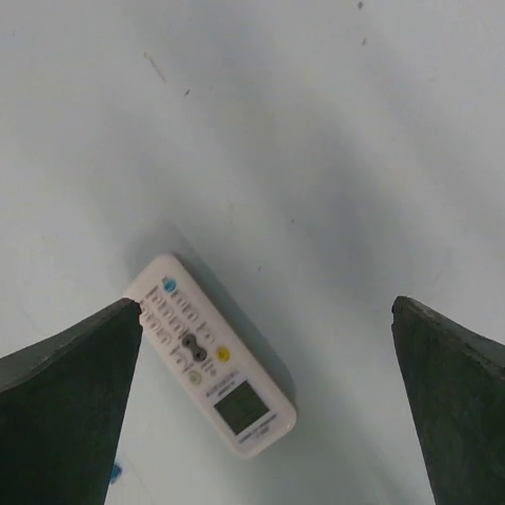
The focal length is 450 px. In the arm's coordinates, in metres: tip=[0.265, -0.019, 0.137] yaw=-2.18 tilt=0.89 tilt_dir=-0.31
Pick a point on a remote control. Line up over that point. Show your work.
Remote control: pixel (235, 391)
Where the gripper would land: (340, 273)
Error right in the image ≈ -0.058 m
Error up in the image ≈ -0.070 m
Image right, in the arm's axes = (cos(yaw), sin(yaw)) = (cos(-2.18), sin(-2.18)) = (-0.572, -0.820)
Image up, in the arm's axes = (-sin(yaw), cos(yaw)) = (0.820, -0.572)
Move = error right × image right + error up × image up = -0.058 × (-0.572, -0.820) + (-0.070) × (0.820, -0.572) = (-0.024, 0.088) m
New position = tip + move = (0.265, -0.019) + (-0.024, 0.088) = (0.241, 0.069) m
Distance to move = √((-0.024)² + 0.088²) = 0.091 m
Lined up before the move (within 0.02 m)? 0.091 ≥ 0.02, so no
